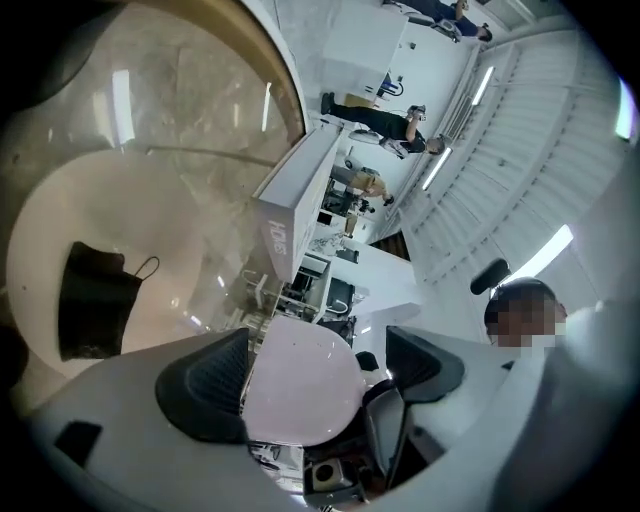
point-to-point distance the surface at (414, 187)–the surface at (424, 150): 3.31 m
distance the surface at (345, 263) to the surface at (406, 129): 1.97 m
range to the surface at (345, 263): 2.29 m
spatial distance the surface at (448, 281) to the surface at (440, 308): 0.51 m
